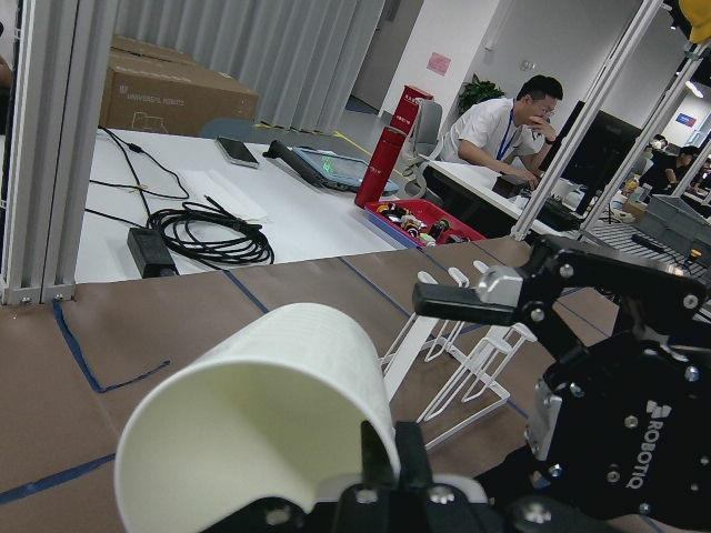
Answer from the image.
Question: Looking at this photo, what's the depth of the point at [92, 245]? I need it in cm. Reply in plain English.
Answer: 79.8 cm.

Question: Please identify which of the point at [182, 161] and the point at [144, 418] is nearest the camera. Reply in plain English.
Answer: the point at [144, 418]

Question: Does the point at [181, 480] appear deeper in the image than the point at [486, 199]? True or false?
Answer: false

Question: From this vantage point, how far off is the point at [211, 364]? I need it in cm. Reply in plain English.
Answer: It's 14.4 cm away.

